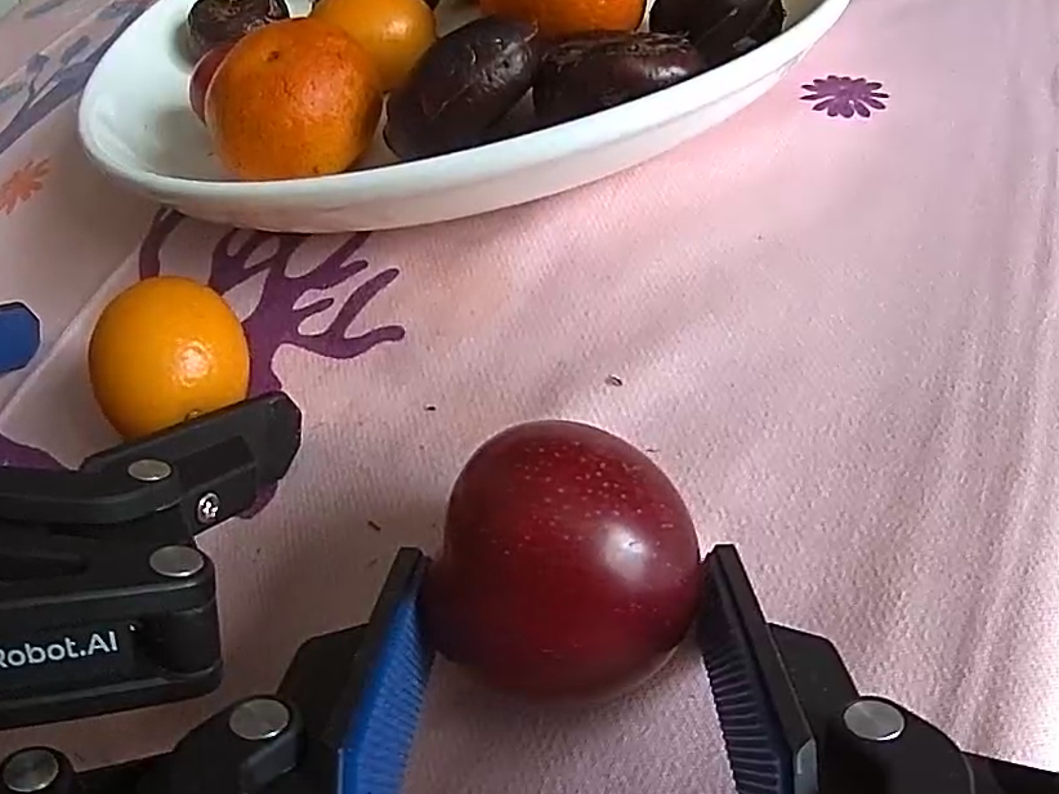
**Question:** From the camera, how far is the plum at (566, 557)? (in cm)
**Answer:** 10 cm.

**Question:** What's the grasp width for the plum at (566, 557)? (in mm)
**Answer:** The plum at (566, 557): about 36 mm.

